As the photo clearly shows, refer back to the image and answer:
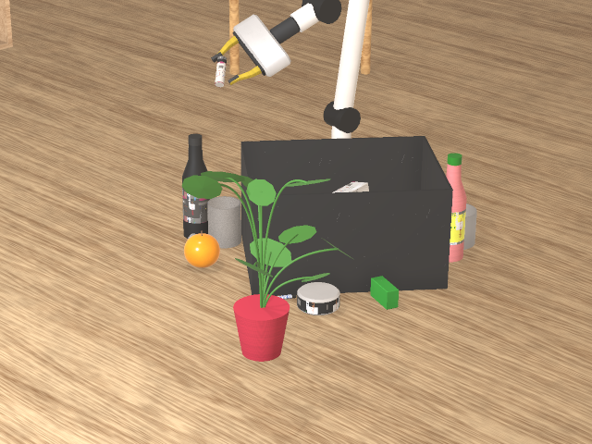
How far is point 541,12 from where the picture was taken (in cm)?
484.0

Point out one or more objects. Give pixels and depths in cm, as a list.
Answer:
- mug (225, 220): 312.2 cm
- bottle (191, 204): 315.2 cm

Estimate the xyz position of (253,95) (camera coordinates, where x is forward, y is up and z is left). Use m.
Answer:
(4.056, 0.351, 0.117)

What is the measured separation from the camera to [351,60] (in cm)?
347.4

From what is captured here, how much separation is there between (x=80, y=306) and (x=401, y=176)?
77.1 cm

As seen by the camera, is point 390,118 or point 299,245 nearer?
point 299,245

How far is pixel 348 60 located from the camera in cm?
347.4

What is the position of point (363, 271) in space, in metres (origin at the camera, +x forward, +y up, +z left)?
(2.944, -0.100, -0.135)

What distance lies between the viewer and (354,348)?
9.024 ft

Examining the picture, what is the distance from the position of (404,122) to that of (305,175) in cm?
77.1

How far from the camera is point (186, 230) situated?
10.454 feet

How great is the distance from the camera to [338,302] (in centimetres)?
288.0

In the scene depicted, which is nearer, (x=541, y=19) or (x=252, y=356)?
(x=252, y=356)

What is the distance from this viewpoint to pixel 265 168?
3149 mm

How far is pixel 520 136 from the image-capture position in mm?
3783

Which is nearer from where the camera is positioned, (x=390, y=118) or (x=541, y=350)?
(x=541, y=350)

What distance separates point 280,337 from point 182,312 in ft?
0.889

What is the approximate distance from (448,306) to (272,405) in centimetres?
51.4
